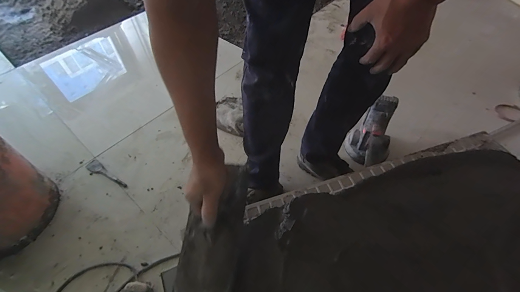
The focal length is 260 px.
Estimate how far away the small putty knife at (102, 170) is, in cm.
85.2
